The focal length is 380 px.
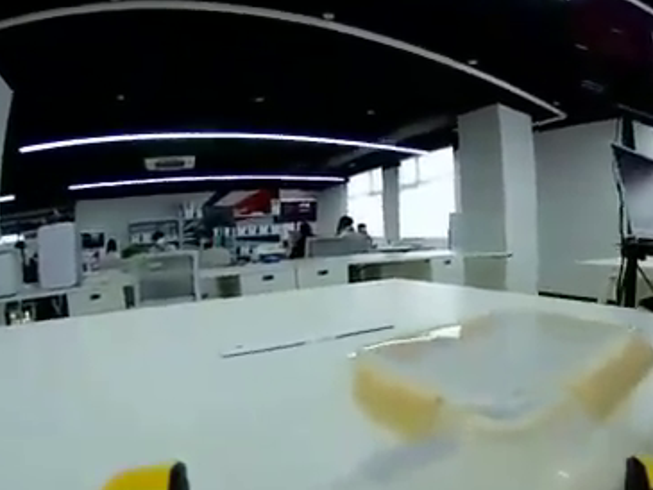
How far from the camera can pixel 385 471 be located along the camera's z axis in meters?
0.212

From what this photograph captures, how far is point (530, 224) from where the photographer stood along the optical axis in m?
4.178

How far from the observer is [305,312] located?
31.91 inches

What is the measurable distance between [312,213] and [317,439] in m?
5.721

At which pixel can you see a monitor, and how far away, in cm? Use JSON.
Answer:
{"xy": [648, 194], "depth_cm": 70.8}

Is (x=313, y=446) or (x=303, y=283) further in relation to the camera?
(x=303, y=283)

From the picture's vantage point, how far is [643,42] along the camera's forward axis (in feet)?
1.970

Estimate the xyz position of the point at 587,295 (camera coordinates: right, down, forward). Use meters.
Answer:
(3.323, 0.589, 3.967)

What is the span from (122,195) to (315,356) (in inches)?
284.74

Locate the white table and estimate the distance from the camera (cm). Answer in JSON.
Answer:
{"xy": [92, 399], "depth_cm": 34.4}

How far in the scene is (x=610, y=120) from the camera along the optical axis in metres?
3.717

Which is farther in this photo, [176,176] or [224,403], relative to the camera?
[176,176]

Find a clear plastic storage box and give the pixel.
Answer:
(503, 369)

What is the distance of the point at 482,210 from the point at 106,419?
4.551 metres

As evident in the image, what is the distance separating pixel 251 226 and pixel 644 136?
587.3 cm

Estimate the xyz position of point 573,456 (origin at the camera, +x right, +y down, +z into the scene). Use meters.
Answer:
(0.160, 0.141, 0.182)

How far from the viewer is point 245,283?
246.1 cm

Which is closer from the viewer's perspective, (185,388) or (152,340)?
(185,388)

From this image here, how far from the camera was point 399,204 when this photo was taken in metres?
5.978

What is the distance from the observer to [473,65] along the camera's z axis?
11.036 feet
